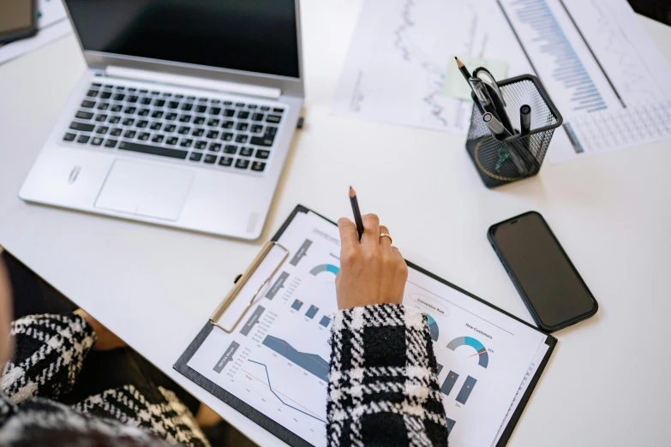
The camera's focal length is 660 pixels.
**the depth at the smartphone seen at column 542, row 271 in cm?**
approx. 67.2 centimeters

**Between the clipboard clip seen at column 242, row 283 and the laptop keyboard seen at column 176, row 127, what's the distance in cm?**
approx. 20.4 centimeters

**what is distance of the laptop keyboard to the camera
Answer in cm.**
approx. 75.1 centimeters

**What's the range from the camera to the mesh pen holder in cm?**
approx. 67.9 centimeters

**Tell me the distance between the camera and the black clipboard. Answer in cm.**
approx. 61.3 centimeters

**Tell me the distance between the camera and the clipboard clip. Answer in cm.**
approx. 68.0 centimeters

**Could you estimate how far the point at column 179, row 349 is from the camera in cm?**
approx. 65.5 centimeters

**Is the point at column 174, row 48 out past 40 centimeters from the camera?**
yep

